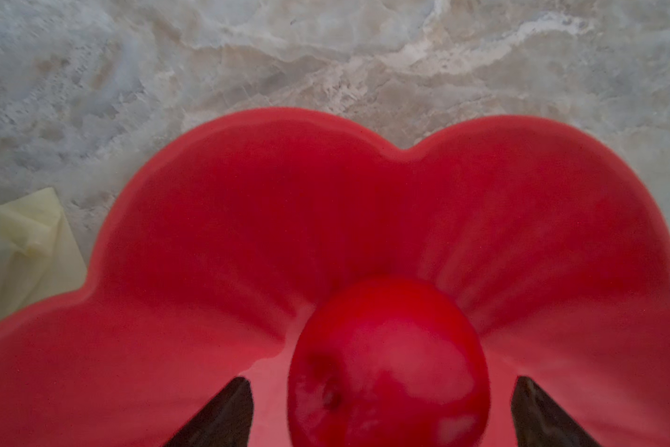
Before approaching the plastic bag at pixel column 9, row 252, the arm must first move 14.6 cm to the left and 1.8 cm up.
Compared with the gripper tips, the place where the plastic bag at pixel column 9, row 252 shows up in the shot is higher.
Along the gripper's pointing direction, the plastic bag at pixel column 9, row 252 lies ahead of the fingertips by 4.0 cm.
